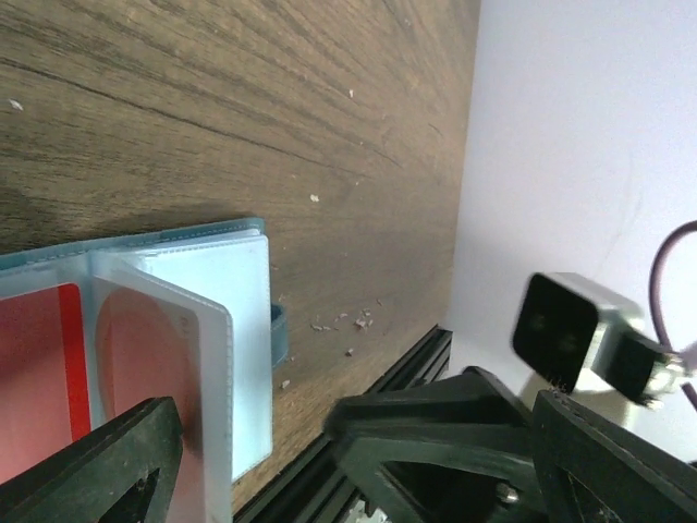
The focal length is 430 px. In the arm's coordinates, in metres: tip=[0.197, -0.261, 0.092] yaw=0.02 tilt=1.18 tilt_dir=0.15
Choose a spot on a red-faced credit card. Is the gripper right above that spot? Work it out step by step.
Red-faced credit card: pixel (45, 403)
Going straight down, the gripper lands at: (90, 350)
Offset right in the image ~ -0.021 m
Offset up in the image ~ -0.002 m
Image right, in the arm's axes = (cos(yaw), sin(yaw)) = (cos(0.02), sin(0.02)) = (1.000, 0.020)
Image up, in the arm's axes = (-sin(yaw), cos(yaw)) = (-0.020, 1.000)
Move = offset right * image right + offset up * image up = -0.021 * (1.000, 0.020) + (-0.002) * (-0.020, 1.000) = (-0.021, -0.002) m
New position = tip + move = (0.197, -0.261) + (-0.021, -0.002) = (0.176, -0.263) m
Length of the move = sqrt((-0.021)**2 + (-0.002)**2) = 0.021 m
Lined up (within 0.02 m)? 0.021 >= 0.02, so no
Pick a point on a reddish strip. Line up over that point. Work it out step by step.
Reddish strip: pixel (69, 293)
Going straight down, the gripper lands at: (90, 350)
Offset right in the image ~ -0.009 m
Offset up in the image ~ 0.023 m
Image right, in the arm's axes = (cos(yaw), sin(yaw)) = (cos(0.02), sin(0.02)) = (1.000, 0.020)
Image up, in the arm's axes = (-sin(yaw), cos(yaw)) = (-0.020, 1.000)
Move = offset right * image right + offset up * image up = -0.009 * (1.000, 0.020) + 0.023 * (-0.020, 1.000) = (-0.009, 0.023) m
New position = tip + move = (0.197, -0.261) + (-0.009, 0.023) = (0.188, -0.238) m
Length of the move = sqrt((-0.009)**2 + 0.023**2) = 0.025 m
Lined up before the move (within 0.02 m)? 0.025 >= 0.02, so no
